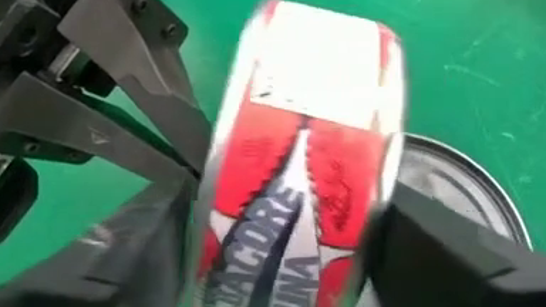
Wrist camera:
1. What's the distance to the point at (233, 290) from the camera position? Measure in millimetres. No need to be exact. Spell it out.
eighty-nine millimetres
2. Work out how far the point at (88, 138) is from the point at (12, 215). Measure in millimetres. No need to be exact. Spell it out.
seventy-six millimetres
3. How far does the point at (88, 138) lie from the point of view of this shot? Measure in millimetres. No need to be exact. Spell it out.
one hundred forty-eight millimetres
